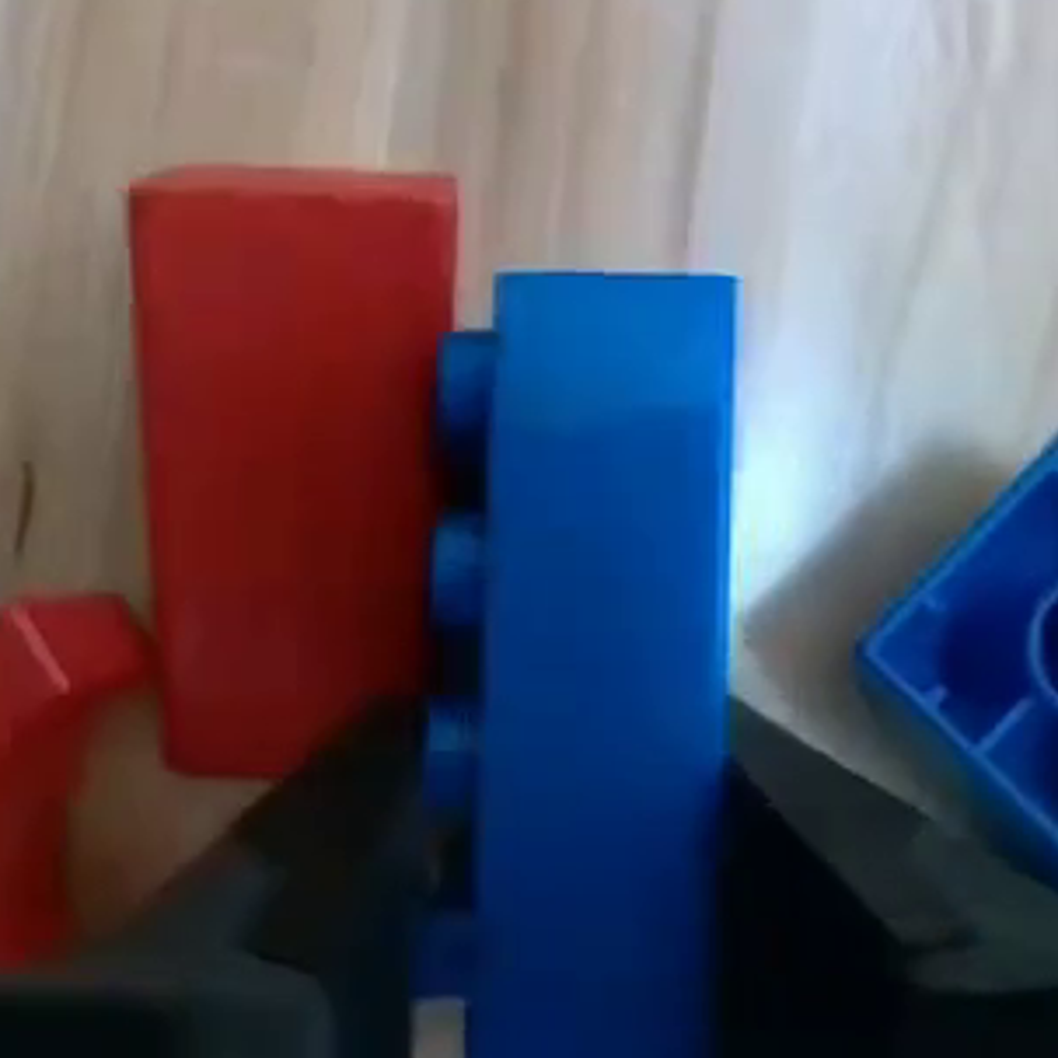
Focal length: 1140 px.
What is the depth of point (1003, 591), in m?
0.10
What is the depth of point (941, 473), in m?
0.12
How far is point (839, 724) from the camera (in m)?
0.12
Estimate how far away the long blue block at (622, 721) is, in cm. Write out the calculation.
True span ≈ 1.9 cm
Edge pixels: (473, 721), (728, 721)
Span in the image = 728 − 473 = 255 px
Distance = focal length × true span / span in the image = 1140 × 1.9 / 255 = 8.5 cm
